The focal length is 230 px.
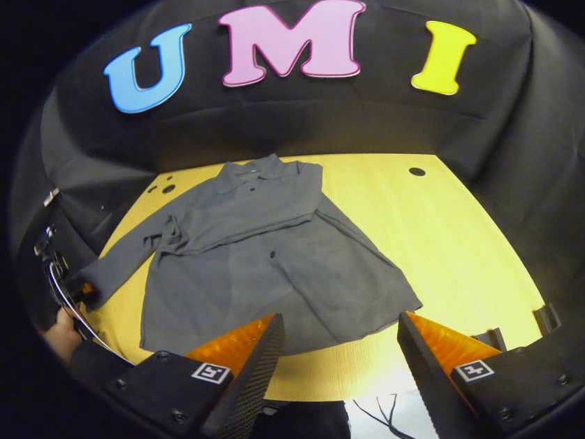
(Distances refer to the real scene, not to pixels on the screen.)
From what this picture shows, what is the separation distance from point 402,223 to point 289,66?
20.82 inches

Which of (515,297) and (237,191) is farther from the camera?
(237,191)

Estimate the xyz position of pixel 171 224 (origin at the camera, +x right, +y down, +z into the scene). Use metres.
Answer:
(-0.308, 0.013, 0.509)

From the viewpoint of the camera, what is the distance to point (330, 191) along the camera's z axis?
592 millimetres

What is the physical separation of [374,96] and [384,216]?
1.281 ft

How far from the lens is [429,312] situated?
0.290m

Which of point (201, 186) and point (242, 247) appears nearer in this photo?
point (242, 247)

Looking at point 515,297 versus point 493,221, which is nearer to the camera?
point 515,297

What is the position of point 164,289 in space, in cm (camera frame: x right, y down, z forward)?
(-28.0, 16.2, 40.0)

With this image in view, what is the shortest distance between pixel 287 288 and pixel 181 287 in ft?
0.739

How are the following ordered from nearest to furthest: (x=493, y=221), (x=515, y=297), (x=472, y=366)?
(x=472, y=366)
(x=515, y=297)
(x=493, y=221)

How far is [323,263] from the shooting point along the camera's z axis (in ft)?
1.336

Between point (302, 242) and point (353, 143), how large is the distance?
449 mm

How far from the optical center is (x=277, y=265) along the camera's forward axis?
0.415 metres

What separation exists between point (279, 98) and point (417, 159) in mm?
520

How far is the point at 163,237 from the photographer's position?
1.605 feet

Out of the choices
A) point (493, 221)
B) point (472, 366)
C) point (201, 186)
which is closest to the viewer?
point (472, 366)

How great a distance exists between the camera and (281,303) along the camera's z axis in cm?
35.3

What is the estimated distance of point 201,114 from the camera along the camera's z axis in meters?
0.581

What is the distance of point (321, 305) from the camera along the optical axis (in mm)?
337

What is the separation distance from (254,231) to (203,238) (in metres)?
0.120

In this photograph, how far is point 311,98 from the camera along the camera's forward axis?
0.542m

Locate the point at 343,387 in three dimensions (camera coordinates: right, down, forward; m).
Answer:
(0.056, 0.272, 0.228)
